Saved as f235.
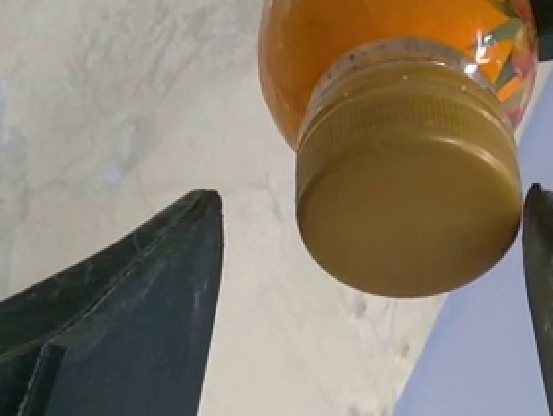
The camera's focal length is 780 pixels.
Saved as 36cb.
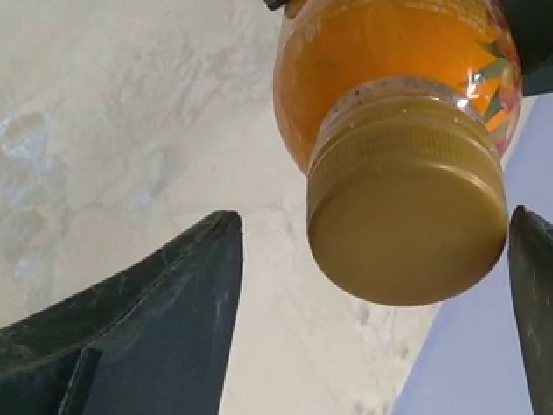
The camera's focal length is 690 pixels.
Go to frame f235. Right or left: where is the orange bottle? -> right
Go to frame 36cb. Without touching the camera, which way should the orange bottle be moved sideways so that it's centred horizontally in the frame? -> left
